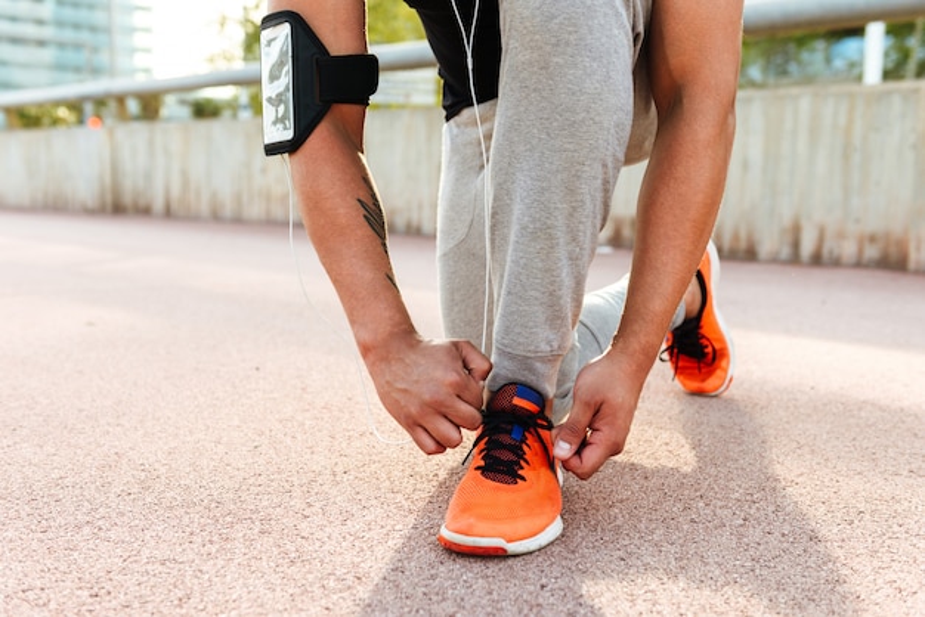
the black armband depth from viewpoint: 1.44 m
depth reading for the orange running shoe near (x=507, y=481): 1.35 m
distance from camera to pixel (x=655, y=250): 1.41 m
camera-to-pixel (x=668, y=189) distance: 1.42 m
measured depth of pixel (x=565, y=46): 1.35 m
measured depth of pixel (x=282, y=123): 1.46 m
